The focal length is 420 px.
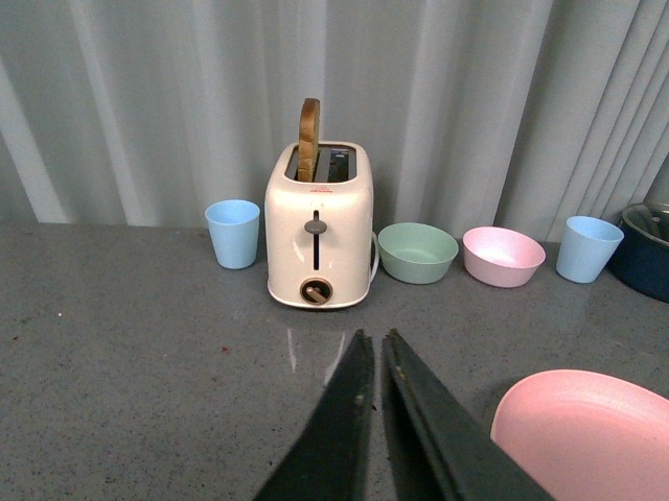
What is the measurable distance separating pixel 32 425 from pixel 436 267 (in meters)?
0.49

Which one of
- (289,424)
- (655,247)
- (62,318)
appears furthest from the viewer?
(655,247)

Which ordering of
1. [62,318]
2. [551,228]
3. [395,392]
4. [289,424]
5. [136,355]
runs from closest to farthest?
1. [395,392]
2. [289,424]
3. [136,355]
4. [62,318]
5. [551,228]

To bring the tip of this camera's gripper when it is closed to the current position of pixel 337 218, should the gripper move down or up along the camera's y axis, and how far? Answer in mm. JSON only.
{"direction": "up", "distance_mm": 64}

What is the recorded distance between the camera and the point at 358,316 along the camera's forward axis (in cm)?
54.4

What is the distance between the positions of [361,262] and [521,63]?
350mm

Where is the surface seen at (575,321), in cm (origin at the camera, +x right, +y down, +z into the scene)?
(32.0, 8.7, 54.9)

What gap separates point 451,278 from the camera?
629 millimetres

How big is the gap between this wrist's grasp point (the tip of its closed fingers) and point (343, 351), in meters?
0.40

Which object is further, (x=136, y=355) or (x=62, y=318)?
(x=62, y=318)

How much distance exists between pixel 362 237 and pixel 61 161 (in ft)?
1.76

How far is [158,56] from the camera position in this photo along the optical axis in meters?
0.60

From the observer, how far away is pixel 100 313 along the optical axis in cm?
53.0

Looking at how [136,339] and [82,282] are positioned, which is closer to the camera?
[136,339]

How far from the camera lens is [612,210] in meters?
0.70

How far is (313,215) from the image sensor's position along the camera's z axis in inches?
18.10

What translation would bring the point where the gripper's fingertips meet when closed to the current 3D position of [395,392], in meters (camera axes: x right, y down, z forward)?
(0.003, 0.005, -0.020)

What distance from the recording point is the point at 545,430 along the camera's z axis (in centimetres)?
39.4

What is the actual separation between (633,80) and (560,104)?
92mm

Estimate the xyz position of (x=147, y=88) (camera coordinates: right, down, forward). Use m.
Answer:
(-0.279, -0.253, 0.622)

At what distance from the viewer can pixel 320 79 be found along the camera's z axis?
0.60 meters

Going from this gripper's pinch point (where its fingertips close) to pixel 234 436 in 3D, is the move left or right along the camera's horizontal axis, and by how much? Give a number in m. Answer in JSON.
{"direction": "left", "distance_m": 0.101}

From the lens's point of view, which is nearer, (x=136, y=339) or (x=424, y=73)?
(x=136, y=339)

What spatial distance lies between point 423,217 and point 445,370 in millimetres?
341

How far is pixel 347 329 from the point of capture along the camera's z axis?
52.1 cm

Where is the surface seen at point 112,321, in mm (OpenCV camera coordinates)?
(-276, 81, 517)

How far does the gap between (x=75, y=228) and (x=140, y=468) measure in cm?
52.6
